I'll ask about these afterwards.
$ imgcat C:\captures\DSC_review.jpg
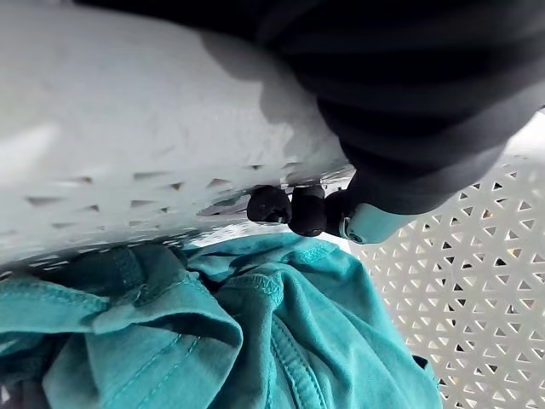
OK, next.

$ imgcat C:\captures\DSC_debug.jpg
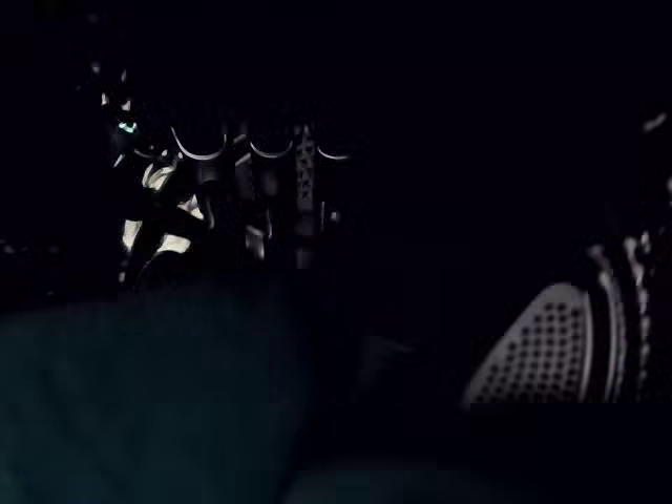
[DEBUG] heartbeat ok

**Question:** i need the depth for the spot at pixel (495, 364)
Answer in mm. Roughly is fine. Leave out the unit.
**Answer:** 79

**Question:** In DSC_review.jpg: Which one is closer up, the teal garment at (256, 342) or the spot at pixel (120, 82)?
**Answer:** spot at pixel (120, 82)

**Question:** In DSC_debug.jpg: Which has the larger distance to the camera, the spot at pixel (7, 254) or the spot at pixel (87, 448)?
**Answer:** spot at pixel (7, 254)

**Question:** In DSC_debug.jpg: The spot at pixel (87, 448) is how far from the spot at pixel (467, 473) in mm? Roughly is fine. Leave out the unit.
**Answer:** 50

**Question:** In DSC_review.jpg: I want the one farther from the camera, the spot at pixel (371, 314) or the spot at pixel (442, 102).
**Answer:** spot at pixel (371, 314)

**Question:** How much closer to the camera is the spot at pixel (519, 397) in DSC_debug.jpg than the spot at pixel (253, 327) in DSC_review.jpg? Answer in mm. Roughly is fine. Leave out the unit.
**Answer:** 29

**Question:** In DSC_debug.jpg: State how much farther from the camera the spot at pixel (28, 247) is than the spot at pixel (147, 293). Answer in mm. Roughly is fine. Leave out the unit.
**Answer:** 67

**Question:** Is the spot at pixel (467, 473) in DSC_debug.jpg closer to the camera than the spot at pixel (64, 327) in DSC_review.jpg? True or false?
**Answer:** true

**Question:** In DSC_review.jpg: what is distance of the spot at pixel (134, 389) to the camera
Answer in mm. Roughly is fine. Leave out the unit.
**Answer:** 81

